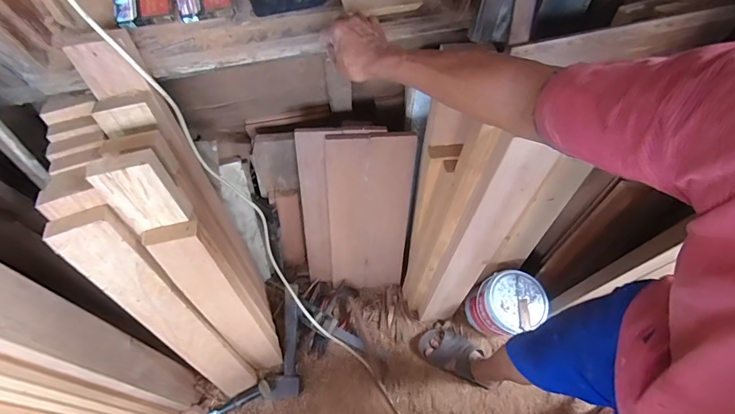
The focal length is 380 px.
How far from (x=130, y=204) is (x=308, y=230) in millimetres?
566

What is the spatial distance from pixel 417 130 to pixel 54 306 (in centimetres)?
89.2

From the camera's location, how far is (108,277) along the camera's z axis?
0.667 meters

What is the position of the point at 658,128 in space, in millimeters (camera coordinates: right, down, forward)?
(190, -51, 246)

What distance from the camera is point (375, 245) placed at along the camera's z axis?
1183 mm

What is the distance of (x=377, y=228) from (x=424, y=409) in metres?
0.578

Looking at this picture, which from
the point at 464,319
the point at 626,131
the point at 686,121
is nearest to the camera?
the point at 686,121

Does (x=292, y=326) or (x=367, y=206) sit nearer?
(x=367, y=206)

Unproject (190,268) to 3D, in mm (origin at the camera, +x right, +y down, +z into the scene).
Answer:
(-334, 115, 713)

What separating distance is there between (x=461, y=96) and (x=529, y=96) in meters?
0.086

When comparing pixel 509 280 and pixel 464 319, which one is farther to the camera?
pixel 464 319

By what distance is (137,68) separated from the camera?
0.621 metres

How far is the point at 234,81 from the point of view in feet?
3.111

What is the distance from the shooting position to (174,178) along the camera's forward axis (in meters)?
0.657

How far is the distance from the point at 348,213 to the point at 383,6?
54.8 cm

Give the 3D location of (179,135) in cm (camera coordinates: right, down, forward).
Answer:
(-37.2, -14.0, 74.6)

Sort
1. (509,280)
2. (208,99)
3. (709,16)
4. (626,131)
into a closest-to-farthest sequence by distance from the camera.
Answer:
(626,131) < (709,16) < (208,99) < (509,280)

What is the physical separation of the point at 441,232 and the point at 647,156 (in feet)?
2.214

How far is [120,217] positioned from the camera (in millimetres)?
627

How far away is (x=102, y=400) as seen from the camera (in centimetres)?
84.4

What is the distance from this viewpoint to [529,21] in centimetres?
58.9

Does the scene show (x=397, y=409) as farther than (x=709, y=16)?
Yes

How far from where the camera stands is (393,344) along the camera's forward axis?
47.85 inches
